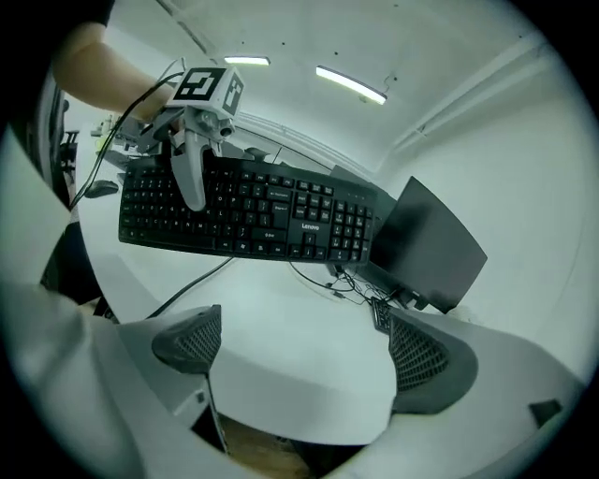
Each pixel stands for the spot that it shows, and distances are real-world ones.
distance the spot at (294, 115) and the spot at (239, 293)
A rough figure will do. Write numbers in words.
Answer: one hundred forty-eight inches
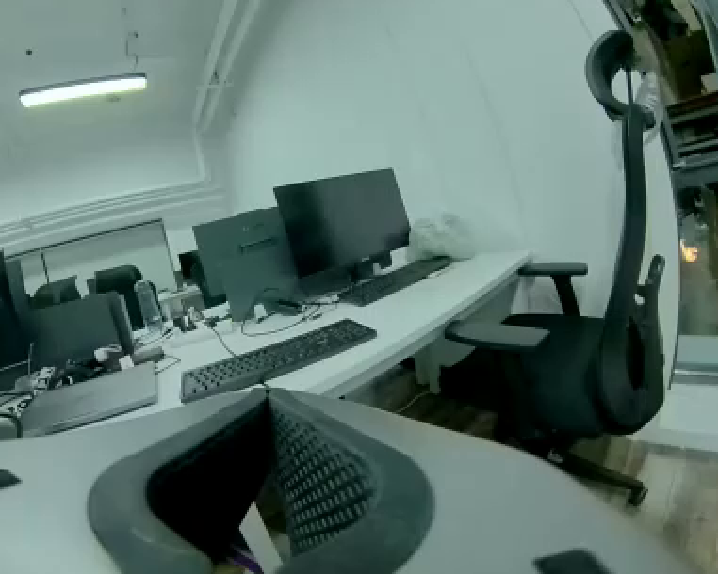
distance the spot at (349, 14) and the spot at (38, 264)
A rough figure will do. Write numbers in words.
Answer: one hundred seventy-one inches
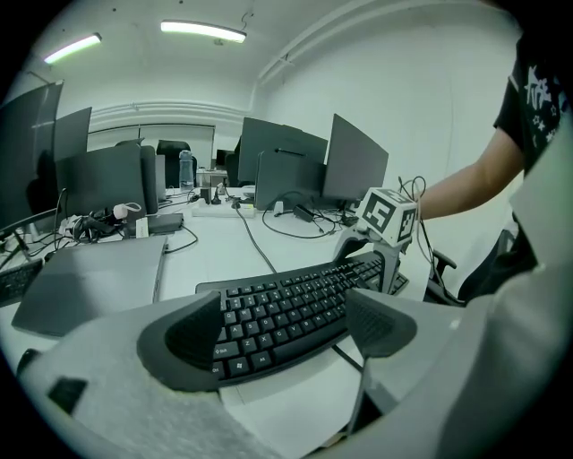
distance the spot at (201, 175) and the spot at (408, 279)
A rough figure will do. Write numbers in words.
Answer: one hundred twenty-one inches
